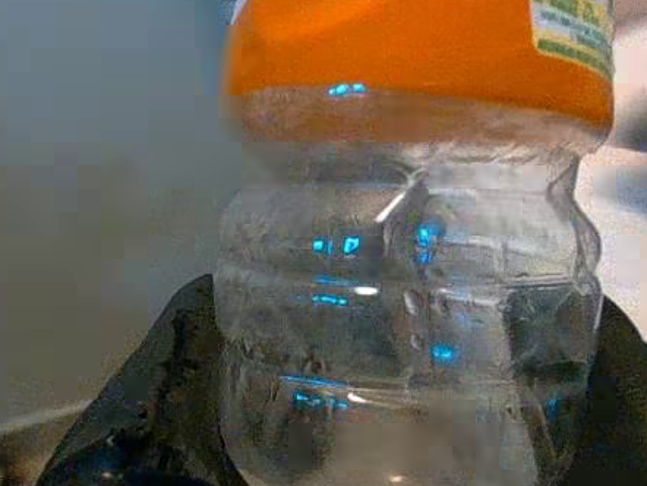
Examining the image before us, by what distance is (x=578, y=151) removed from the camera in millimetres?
70

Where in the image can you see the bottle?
(407, 349)

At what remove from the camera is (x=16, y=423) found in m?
0.930

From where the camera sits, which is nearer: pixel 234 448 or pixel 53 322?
pixel 234 448

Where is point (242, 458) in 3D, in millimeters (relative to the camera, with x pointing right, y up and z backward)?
(-11, -28, -77)

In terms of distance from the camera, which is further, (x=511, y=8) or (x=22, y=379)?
(x=22, y=379)

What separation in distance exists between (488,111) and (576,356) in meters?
0.031

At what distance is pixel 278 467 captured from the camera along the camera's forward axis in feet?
0.246

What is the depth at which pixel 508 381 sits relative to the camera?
0.067 meters

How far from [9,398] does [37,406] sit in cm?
4.0

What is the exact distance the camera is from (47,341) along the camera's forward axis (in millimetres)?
863

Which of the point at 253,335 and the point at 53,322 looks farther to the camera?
the point at 53,322

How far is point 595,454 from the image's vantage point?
0.069 metres

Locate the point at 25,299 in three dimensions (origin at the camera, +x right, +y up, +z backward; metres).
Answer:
(-0.410, -0.078, -0.831)

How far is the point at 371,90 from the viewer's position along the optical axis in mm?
60

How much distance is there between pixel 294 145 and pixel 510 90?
0.024m

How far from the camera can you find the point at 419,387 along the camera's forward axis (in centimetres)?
6.7
